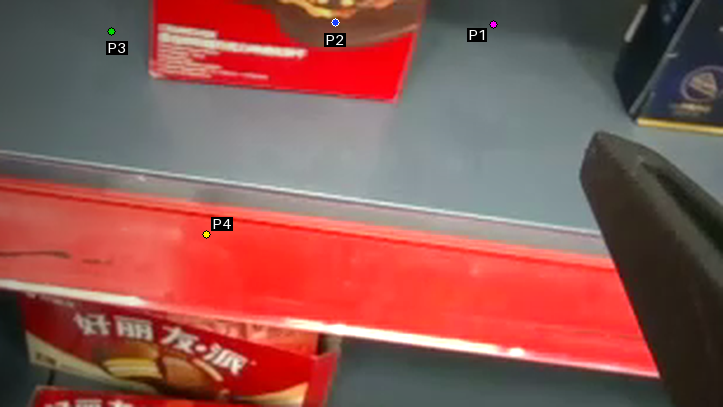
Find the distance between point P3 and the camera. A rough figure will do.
30 cm
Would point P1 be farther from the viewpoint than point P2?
Yep
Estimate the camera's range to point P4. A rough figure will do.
25 cm
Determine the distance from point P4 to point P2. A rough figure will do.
9 cm
